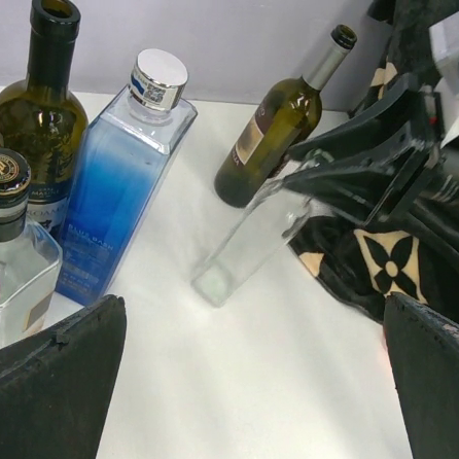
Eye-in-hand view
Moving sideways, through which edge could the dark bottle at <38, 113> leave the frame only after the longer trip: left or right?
right

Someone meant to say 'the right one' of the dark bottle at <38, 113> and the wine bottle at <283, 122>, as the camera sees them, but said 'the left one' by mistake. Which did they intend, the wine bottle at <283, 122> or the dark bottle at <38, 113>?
the wine bottle

